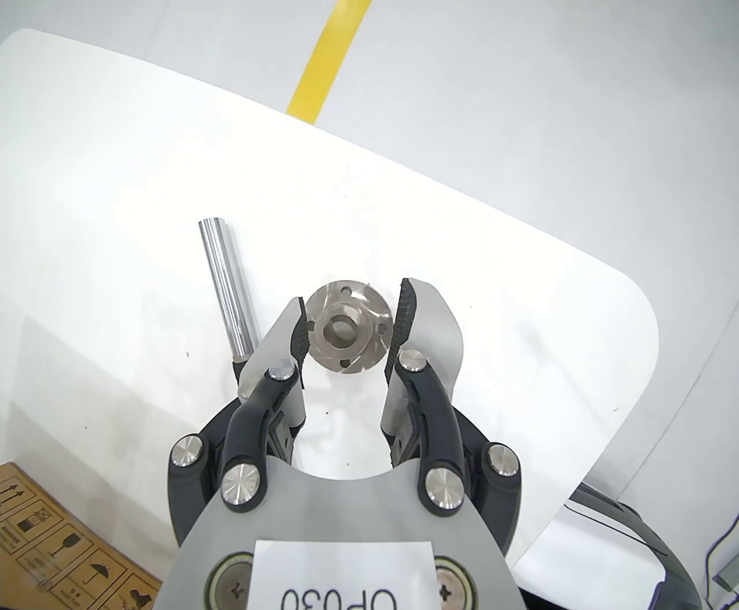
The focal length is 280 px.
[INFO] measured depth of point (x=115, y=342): 20 centimetres
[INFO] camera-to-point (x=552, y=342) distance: 15 centimetres
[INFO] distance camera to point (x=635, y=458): 70 centimetres
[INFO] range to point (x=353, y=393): 17 centimetres
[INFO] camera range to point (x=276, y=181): 18 centimetres
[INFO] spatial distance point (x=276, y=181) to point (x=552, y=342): 19 centimetres
